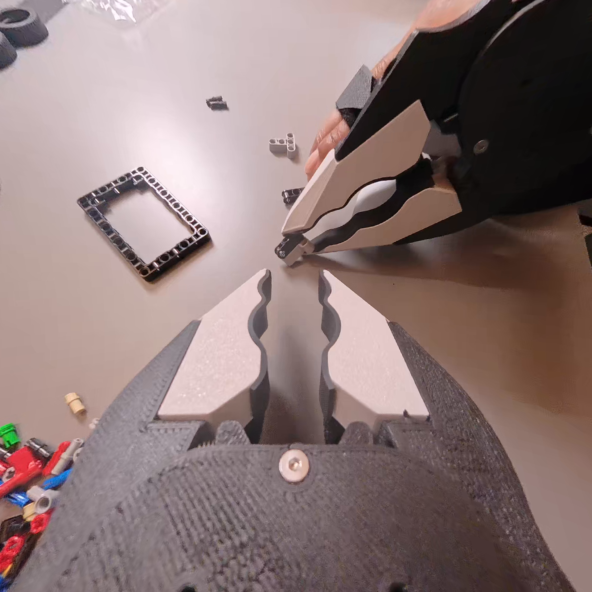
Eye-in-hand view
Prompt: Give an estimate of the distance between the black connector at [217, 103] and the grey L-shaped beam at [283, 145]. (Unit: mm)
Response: It's about 84 mm.

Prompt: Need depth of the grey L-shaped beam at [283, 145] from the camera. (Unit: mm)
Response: Its depth is about 222 mm.

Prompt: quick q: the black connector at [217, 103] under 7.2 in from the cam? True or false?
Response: false

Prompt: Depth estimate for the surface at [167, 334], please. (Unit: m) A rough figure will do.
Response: Looks like 0.16 m.

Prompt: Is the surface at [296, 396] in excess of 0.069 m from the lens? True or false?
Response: true

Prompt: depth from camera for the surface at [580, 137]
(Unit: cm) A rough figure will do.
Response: Its depth is about 10 cm.

